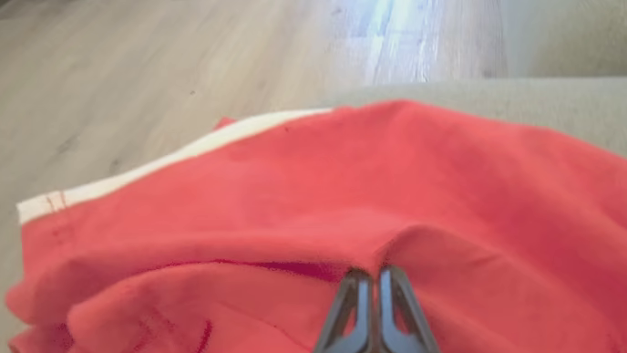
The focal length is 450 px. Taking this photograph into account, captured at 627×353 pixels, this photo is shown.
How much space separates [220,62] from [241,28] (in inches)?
6.56

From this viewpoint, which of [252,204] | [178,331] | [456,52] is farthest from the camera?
[456,52]

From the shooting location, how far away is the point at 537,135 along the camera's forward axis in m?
0.14

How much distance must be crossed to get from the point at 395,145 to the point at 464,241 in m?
0.07

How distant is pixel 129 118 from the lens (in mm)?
1080

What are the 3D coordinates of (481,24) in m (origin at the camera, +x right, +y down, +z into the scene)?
(0.400, -0.363, 1.074)

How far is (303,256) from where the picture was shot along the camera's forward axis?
0.12 meters

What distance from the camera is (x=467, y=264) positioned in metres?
0.11

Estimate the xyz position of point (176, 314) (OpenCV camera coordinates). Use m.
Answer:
(-0.038, 0.038, 0.124)

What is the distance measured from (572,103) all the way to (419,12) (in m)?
1.01

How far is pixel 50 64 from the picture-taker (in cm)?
138.0

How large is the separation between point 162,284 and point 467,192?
96 mm

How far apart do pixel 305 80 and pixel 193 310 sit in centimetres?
94.9

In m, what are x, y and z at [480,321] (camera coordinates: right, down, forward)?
(0.041, 0.036, 0.104)

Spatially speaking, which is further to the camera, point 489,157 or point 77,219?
point 77,219

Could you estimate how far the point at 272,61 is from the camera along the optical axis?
1130mm

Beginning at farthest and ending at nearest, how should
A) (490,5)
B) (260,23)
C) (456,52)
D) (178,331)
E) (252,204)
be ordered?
(260,23), (490,5), (456,52), (252,204), (178,331)

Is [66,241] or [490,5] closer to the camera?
[66,241]

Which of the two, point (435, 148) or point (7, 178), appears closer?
point (435, 148)

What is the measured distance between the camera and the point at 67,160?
1.01 meters

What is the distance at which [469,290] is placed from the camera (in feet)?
0.35

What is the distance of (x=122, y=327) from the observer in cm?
12.4
